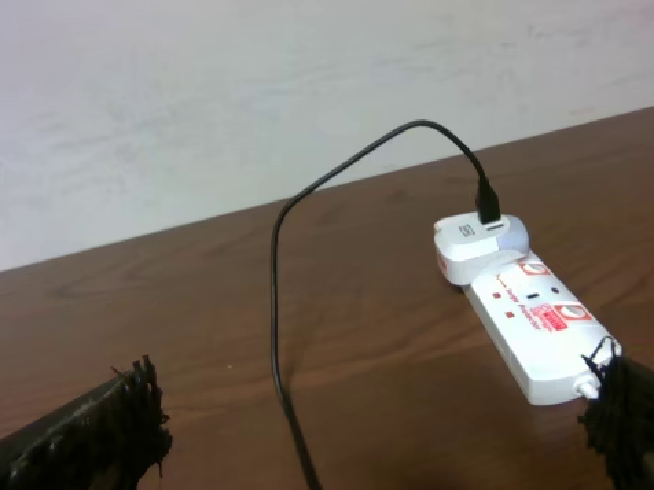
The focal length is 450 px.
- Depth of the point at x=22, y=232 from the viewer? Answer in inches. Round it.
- 25 in
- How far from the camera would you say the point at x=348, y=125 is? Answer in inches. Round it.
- 23 in
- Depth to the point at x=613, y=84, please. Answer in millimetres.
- 585 mm
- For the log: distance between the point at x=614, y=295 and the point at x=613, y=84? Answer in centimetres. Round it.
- 41 cm
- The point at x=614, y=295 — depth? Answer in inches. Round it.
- 13 in
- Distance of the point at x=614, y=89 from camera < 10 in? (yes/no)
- no
